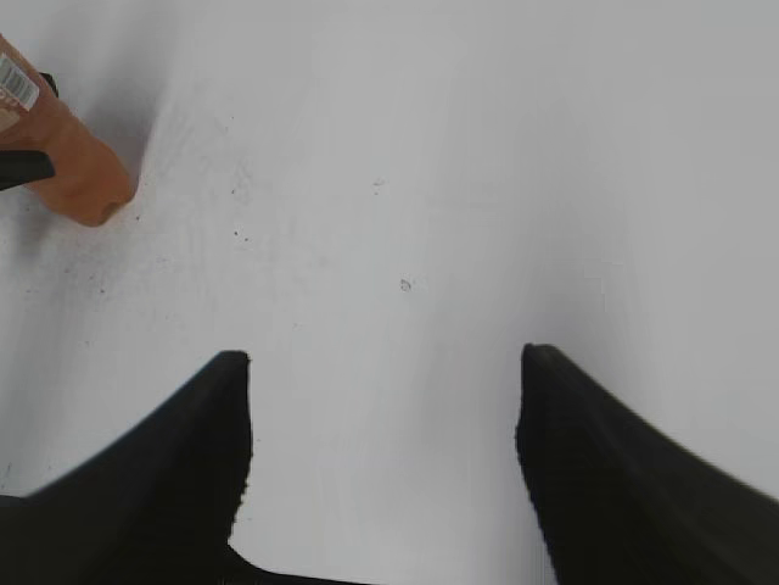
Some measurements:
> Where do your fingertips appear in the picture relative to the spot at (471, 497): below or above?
above
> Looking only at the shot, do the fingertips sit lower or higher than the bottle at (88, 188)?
lower
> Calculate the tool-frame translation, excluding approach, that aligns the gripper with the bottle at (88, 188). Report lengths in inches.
left: 8.1 inches and down: 2.0 inches
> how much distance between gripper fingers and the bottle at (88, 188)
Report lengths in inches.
15.0 inches
